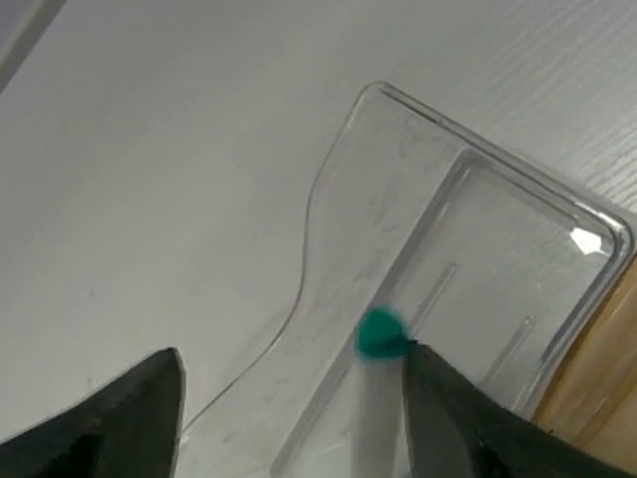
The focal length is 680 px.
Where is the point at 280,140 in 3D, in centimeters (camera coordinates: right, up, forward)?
(-1.5, 4.0, 28.0)

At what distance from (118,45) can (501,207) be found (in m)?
0.22

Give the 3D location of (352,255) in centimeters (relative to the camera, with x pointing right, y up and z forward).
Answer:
(1.3, -0.6, 25.6)

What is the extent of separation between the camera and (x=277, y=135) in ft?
0.93

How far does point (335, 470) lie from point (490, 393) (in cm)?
6.9

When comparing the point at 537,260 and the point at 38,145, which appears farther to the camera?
the point at 38,145

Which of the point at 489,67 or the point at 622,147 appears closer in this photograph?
the point at 622,147

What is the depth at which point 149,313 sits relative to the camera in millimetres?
314

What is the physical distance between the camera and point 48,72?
0.38m

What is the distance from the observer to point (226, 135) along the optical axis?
0.30 m

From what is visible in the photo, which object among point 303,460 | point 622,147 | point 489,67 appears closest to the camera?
point 622,147

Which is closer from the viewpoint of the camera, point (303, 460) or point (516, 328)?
point (516, 328)

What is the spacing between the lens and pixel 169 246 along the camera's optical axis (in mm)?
311

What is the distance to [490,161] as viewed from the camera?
0.23 m

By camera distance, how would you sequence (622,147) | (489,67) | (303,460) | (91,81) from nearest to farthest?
(622,147) < (489,67) < (303,460) < (91,81)

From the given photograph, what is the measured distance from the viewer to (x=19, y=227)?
0.38 meters

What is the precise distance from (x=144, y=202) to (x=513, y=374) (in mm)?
191

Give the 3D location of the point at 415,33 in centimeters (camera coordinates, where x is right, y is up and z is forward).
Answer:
(3.6, 7.5, 25.1)

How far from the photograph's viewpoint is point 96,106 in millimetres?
349

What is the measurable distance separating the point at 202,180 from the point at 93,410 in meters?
0.21

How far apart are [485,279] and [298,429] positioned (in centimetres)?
9.6

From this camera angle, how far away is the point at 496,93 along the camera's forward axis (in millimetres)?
231

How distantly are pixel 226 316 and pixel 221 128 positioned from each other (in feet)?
0.27
